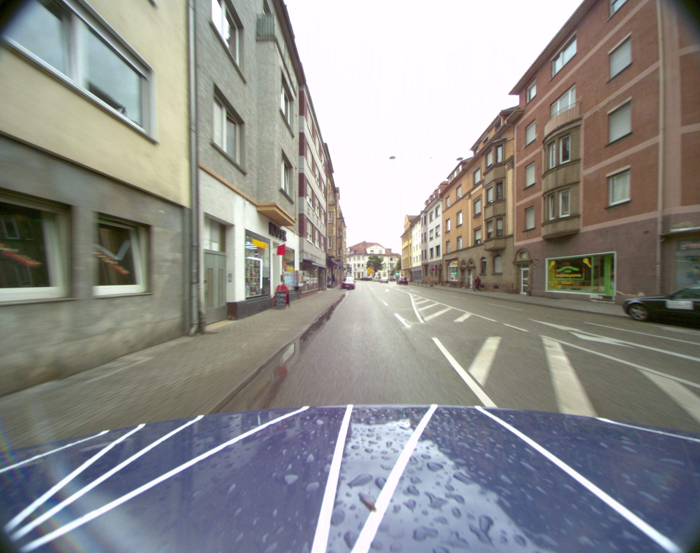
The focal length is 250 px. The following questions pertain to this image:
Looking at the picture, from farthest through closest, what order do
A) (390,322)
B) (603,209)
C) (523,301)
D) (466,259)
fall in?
1. (466,259)
2. (523,301)
3. (603,209)
4. (390,322)

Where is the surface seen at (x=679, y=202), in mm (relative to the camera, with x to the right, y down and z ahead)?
(13349, -2992, 10099)

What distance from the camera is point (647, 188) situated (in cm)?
1110

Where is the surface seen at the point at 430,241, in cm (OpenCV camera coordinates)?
(1476, -634, 4581)

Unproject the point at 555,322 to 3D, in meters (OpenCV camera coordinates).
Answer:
(7.63, 1.72, 9.21)

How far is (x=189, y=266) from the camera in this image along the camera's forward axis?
6.01m

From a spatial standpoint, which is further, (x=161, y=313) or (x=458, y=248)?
(x=458, y=248)

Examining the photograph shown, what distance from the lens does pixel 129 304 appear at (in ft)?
15.1

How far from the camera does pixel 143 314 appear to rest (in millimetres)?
4923

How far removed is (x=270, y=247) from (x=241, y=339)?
5.78m

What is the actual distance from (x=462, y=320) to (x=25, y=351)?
33.6 ft

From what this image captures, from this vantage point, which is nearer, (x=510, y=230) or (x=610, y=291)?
(x=610, y=291)

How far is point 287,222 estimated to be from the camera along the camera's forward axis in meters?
11.6

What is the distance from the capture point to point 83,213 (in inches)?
153

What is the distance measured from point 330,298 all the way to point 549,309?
13.2 m

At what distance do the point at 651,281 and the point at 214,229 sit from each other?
1777 centimetres

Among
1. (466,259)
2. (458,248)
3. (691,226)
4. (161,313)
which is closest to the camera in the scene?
(161,313)

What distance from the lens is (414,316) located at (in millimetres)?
10488

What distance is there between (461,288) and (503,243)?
34.5 feet

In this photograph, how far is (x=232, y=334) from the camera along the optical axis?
23.0ft

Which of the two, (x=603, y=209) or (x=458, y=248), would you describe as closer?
(x=603, y=209)

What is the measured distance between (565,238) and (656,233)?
179 inches

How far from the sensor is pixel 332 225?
31579 millimetres
